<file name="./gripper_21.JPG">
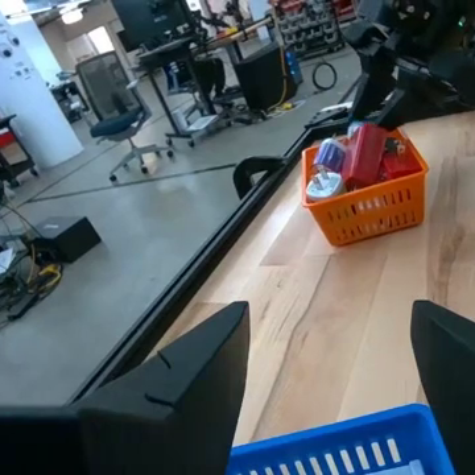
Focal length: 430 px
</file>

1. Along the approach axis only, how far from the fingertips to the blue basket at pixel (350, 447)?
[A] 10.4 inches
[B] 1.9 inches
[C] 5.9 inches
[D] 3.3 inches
B
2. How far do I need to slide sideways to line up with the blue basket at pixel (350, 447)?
Right 0.6 inches
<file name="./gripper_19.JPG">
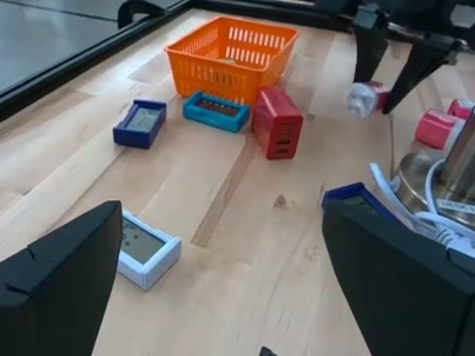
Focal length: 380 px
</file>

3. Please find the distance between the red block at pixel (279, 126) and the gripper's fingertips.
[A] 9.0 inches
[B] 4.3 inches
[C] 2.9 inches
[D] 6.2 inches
A
